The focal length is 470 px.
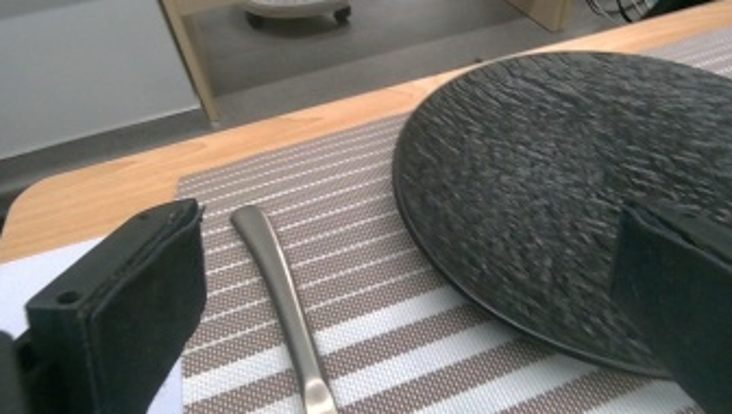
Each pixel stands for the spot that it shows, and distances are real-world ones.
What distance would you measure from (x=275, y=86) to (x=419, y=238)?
132.5 centimetres

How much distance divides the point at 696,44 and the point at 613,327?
26.9 cm

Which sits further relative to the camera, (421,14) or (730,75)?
(421,14)

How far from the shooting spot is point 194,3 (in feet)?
3.726

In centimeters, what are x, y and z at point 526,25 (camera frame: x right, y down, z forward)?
(53.4, -60.8, 156.3)

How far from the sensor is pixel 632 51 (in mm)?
359

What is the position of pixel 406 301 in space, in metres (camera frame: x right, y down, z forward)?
(0.017, 0.041, 0.208)

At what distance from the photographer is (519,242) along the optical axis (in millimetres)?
211

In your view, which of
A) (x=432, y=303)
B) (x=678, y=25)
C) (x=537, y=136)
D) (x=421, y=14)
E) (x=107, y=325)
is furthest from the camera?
(x=421, y=14)

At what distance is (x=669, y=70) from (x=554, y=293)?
17.3 centimetres

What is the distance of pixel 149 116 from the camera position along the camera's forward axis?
125.1 centimetres

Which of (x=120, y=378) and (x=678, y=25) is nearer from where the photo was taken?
(x=120, y=378)

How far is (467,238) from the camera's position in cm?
20.9

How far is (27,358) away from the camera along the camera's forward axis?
60mm

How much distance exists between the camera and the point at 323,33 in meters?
1.652

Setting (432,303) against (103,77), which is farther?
(103,77)

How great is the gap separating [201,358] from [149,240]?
0.450 ft

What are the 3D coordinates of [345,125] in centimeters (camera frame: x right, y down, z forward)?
(-1.5, -5.7, 32.9)

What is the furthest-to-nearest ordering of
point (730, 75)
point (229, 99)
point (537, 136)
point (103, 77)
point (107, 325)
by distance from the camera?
point (229, 99) > point (103, 77) > point (730, 75) > point (537, 136) > point (107, 325)

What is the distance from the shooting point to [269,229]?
23.7 centimetres

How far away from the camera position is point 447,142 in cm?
25.3

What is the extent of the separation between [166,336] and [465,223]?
0.159 m

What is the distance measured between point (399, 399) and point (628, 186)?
153 millimetres
